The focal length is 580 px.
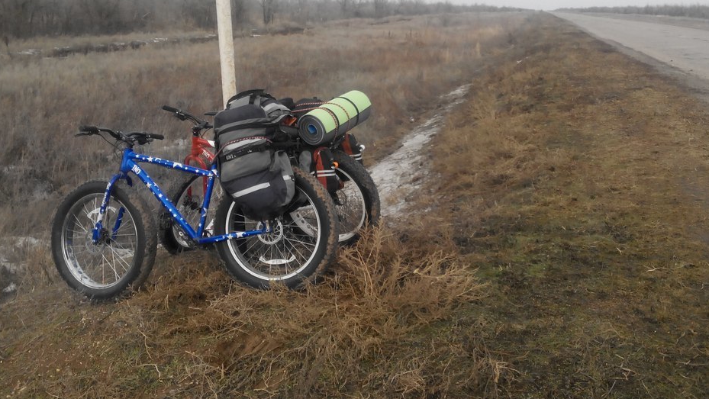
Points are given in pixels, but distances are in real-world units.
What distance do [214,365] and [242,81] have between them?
14407 millimetres

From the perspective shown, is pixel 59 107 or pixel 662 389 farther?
pixel 59 107

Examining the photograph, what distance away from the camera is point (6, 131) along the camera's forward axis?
11067 mm

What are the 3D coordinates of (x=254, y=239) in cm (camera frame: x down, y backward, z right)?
(26, -388, -67)

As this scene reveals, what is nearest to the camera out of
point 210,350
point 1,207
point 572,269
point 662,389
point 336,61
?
point 662,389

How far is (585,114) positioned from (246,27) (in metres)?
40.3

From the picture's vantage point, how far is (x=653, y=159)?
6.15m

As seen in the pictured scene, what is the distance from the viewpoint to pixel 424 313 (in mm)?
3380

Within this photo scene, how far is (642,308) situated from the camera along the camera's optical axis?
10.9 feet

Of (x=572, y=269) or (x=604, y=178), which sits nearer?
(x=572, y=269)

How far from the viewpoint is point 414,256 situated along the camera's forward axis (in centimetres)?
401

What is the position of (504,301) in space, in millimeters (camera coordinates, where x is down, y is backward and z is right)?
(606, -3497, 894)

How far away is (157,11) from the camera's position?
46.3 meters

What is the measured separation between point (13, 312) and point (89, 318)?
822 mm

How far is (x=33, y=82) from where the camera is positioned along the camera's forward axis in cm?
1549

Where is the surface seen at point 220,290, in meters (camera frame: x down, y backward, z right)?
(0.58, -3.78, -0.87)

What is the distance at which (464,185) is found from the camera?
6.61 meters

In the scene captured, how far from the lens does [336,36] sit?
3634 centimetres

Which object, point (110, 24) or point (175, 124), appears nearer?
point (175, 124)

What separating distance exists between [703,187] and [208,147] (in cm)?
430

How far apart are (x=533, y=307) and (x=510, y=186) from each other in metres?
2.75

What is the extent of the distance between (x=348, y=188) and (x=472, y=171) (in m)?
3.07

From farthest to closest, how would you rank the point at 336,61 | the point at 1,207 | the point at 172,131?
1. the point at 336,61
2. the point at 172,131
3. the point at 1,207
